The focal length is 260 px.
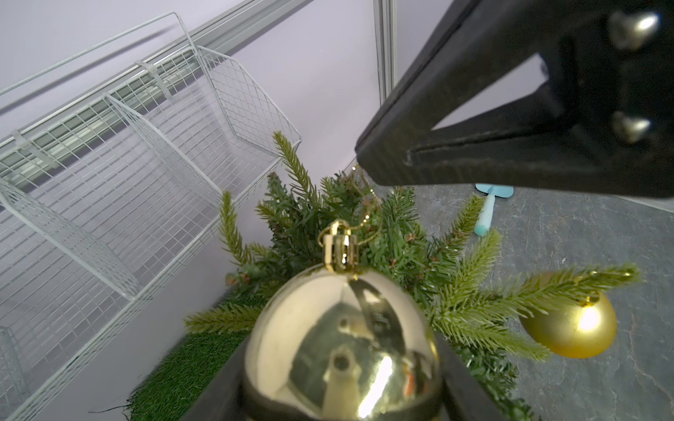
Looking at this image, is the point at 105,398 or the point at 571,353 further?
the point at 105,398

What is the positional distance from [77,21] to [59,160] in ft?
0.438

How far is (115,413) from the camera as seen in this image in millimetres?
433

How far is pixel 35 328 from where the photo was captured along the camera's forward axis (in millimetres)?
317

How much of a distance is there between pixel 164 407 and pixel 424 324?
511 mm

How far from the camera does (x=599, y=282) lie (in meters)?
0.157

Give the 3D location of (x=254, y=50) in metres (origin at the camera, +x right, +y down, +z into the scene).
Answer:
(-0.132, -0.241, 0.408)

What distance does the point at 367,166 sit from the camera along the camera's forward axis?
8.5cm

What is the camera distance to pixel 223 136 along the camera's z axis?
0.424 meters

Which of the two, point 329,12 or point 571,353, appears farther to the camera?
point 329,12

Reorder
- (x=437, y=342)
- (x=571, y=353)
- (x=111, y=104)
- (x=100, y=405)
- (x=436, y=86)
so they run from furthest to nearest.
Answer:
(x=100, y=405)
(x=111, y=104)
(x=571, y=353)
(x=437, y=342)
(x=436, y=86)

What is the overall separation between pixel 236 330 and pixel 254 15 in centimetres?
39.2

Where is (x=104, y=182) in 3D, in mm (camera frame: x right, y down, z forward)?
(-287, -33, 317)

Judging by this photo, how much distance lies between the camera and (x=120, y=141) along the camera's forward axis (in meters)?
0.316

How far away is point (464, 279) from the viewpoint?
0.195 m

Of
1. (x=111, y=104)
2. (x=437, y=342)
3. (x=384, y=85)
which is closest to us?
(x=437, y=342)

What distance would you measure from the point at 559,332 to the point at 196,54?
1.512 ft

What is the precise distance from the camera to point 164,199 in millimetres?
385

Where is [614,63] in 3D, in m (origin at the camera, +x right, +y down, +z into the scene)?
(0.049, -0.025, 0.045)

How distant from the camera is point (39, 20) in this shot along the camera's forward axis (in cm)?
23.6

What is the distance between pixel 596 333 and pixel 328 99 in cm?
54.5

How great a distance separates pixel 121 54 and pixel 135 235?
220 mm

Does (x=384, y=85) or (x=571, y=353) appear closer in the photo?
(x=571, y=353)
